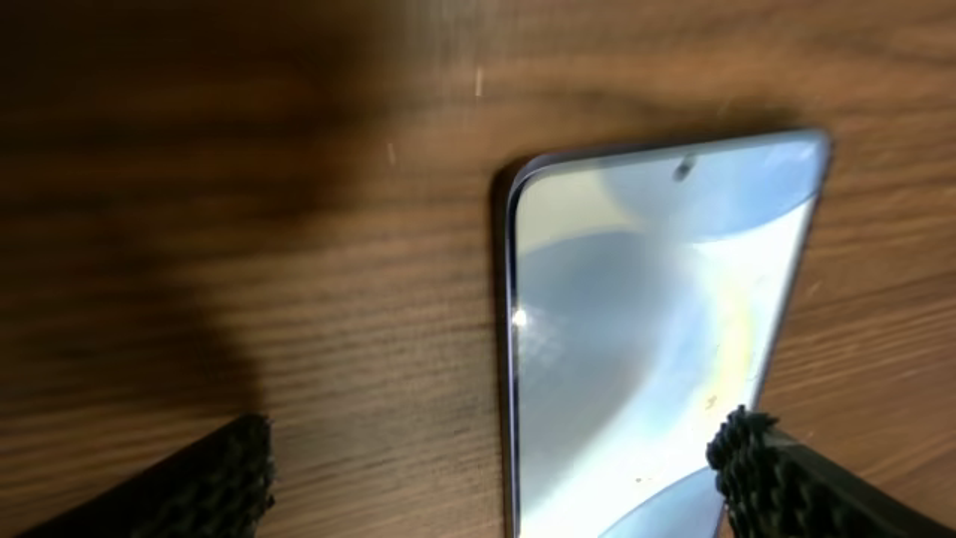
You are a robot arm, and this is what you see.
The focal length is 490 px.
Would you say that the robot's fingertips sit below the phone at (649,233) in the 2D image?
Yes.
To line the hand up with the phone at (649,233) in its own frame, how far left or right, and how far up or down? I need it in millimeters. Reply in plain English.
The alignment correction needed for the phone at (649,233) in the gripper's own frame is 38 mm right and 32 mm up.
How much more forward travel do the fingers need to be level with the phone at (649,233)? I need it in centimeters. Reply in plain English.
The forward distance from the fingertips along the gripper's pointing direction to the phone at (649,233) is 3.0 cm.
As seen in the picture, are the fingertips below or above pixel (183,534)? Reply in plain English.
In the picture, the fingertips are above pixel (183,534).
